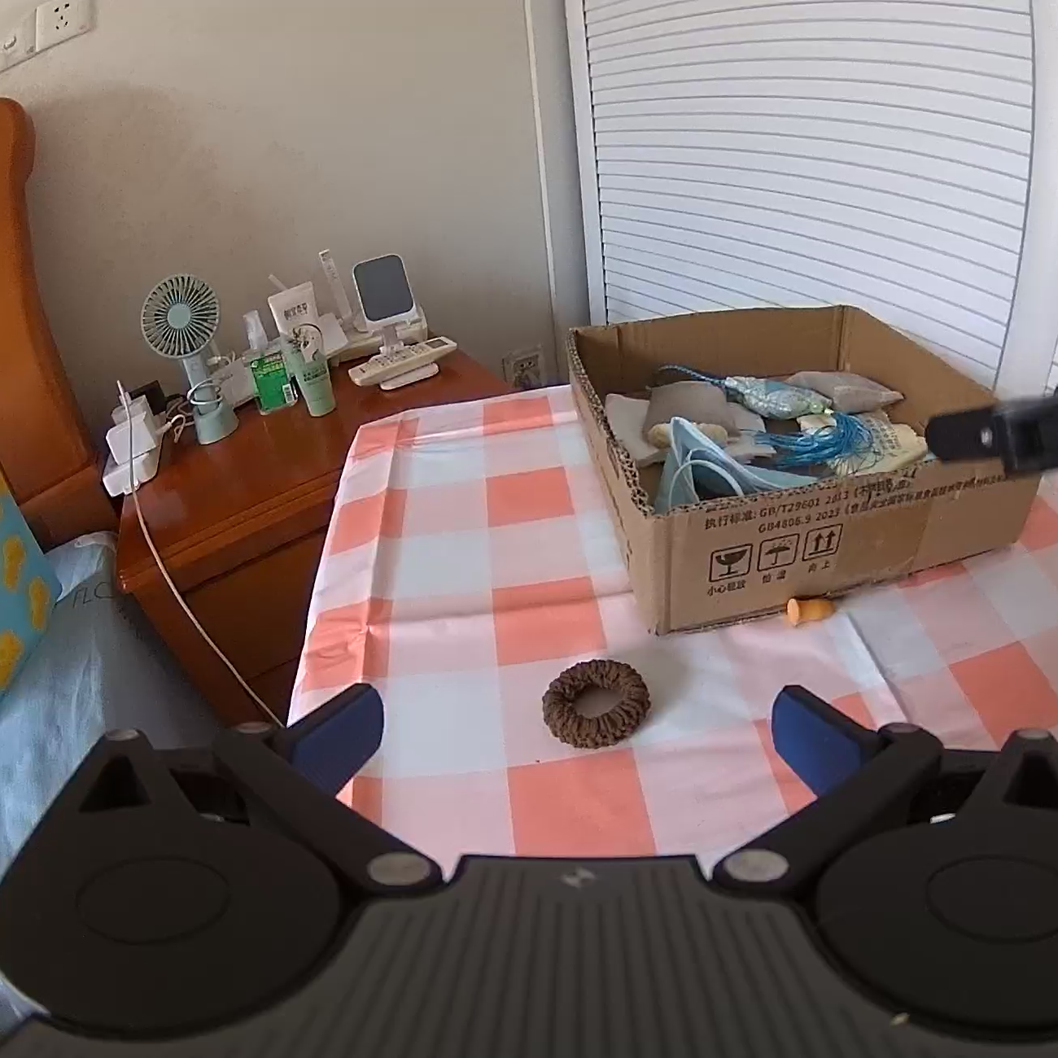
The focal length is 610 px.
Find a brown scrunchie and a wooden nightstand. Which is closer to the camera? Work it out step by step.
Brown scrunchie: at (586, 732), depth ~ 24.8 cm
Wooden nightstand: at (238, 512), depth ~ 52.0 cm
Depths: 24.8 < 52.0
Answer: brown scrunchie
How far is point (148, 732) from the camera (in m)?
0.427
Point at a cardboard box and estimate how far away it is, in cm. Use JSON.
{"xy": [717, 560], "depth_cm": 26.7}
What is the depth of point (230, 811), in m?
0.081
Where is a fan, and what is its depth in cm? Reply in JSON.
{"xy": [179, 313], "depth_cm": 56.3}
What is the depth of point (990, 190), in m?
0.393
